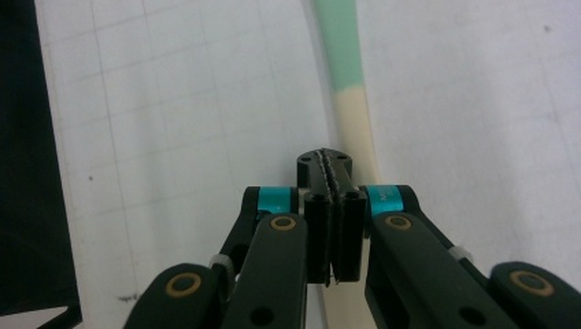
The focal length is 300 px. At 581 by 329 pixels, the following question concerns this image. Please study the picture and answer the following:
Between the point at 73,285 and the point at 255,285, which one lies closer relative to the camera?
the point at 255,285

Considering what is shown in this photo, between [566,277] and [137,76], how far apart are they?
6.93 inches

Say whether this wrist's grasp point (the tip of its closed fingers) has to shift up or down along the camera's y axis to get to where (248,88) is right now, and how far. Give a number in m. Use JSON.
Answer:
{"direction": "up", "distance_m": 0.036}

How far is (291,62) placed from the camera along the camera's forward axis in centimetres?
11.6

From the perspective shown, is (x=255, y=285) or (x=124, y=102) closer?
(x=255, y=285)

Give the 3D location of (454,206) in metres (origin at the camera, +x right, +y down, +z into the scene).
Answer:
(0.059, 0.015, 0.106)

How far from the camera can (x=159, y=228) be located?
119 millimetres

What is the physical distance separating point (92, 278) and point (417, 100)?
146 millimetres

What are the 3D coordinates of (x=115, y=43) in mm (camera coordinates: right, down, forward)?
(-75, -51, 126)

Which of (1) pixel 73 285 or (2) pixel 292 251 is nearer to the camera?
(2) pixel 292 251

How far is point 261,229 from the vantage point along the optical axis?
2.54 inches

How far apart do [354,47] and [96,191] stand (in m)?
0.119

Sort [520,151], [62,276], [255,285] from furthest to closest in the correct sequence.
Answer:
[62,276] → [520,151] → [255,285]

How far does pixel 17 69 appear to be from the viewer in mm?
132

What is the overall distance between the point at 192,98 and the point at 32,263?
100mm

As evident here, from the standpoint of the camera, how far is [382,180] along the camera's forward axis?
0.110m

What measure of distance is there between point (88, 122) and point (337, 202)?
0.113m

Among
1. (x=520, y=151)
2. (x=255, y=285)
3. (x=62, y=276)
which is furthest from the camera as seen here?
(x=62, y=276)

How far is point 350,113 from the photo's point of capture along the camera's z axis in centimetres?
11.3

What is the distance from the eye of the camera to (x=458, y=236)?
10.6cm

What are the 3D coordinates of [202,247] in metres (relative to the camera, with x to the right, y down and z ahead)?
(-0.035, 0.033, 0.116)

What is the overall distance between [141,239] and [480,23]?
0.504ft

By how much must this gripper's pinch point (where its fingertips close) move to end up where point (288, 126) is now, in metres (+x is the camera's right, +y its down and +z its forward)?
(-0.010, -0.021, 0.003)

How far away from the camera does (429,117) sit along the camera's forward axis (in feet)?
0.357

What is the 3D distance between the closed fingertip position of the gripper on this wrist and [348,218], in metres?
0.041

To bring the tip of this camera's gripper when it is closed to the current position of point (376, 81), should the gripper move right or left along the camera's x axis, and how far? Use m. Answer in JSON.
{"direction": "right", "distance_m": 0.023}

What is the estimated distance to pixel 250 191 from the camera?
0.079 m
